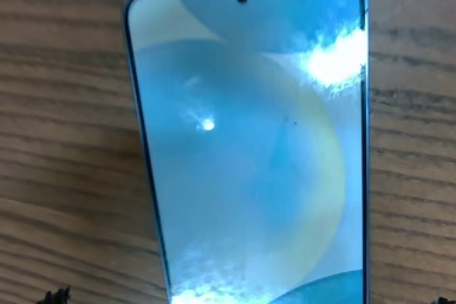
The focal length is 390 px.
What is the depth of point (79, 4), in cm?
12.4
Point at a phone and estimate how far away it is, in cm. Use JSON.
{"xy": [248, 47], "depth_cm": 11.8}
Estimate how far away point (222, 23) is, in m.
0.12
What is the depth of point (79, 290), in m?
0.15
